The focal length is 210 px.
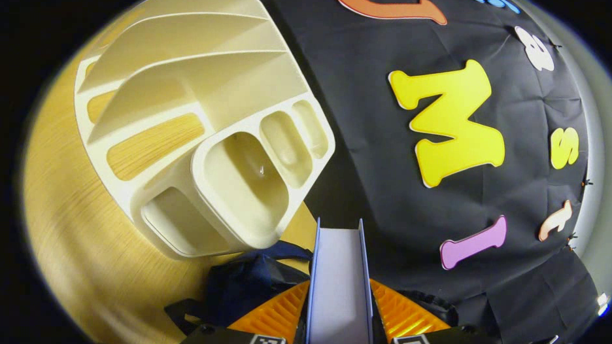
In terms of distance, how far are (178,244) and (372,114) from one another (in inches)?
18.18

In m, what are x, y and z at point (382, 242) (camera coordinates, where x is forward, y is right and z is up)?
(0.584, 0.237, -0.250)

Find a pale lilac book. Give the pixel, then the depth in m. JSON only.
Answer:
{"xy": [339, 326], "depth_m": 0.079}

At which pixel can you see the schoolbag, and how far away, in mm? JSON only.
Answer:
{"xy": [252, 278], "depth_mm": 221}

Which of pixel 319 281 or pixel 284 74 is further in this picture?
pixel 284 74

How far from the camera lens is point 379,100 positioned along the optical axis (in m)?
0.44

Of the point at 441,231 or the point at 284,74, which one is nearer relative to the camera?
the point at 284,74

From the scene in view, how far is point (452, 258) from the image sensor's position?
528 millimetres

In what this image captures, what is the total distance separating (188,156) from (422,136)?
1.634ft

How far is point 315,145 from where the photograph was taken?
0.29 meters

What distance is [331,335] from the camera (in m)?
0.07

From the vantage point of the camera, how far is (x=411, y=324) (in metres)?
0.06

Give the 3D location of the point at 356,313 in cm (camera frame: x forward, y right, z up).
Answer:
(8.7, 2.4, -8.7)

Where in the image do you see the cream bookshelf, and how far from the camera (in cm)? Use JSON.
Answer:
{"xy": [201, 123], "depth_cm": 30.9}

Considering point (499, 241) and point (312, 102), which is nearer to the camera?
point (312, 102)

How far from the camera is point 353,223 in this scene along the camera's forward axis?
0.58 meters

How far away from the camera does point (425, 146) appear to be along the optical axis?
46.1 cm

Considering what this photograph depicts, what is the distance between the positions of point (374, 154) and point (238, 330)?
19.23 inches

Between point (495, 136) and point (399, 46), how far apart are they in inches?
15.01

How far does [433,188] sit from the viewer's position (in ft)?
1.62
